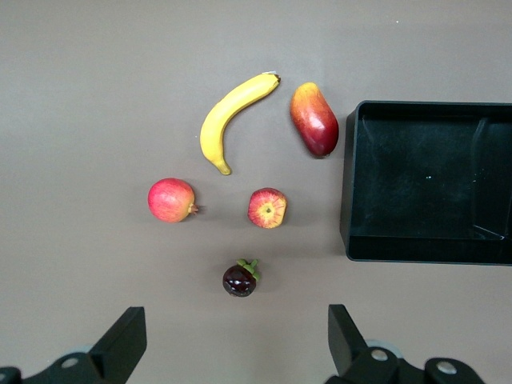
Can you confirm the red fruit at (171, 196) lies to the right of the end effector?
Nope
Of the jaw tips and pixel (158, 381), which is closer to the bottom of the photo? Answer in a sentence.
Pixel (158, 381) is nearer the bottom of the photo than the jaw tips.
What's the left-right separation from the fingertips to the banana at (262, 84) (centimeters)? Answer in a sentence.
The horizontal offset in the image from the tool tip to the banana at (262, 84) is 1.5 cm to the right.
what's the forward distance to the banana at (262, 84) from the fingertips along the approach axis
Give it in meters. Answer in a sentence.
The approach-axis offset between the TCP and the banana at (262, 84) is 0.361 m.
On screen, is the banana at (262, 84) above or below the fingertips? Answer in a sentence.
The banana at (262, 84) appears above the fingertips in the shot.
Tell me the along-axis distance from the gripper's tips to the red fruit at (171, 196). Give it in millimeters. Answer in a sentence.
The forward distance from the fingertips along the gripper's pointing direction to the red fruit at (171, 196) is 347 mm.
